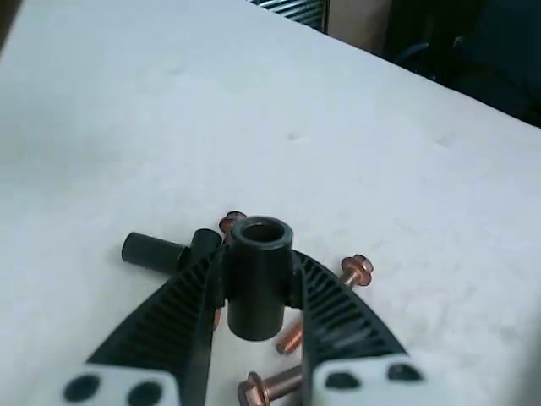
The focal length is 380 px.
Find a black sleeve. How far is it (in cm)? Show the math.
Pixel: (256, 295)
Edges: (244, 339), (269, 216)
Span in pixels = √((269 − 244)² + (339 − 216)²) = 126 px
Actual span ≈ 4.4 cm
Distance = focal length × actual span / span in pixels = 380 × 4.4 / 126 = 13.3 cm
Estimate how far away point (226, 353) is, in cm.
20.3
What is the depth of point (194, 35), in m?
0.46
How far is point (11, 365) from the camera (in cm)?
18.5
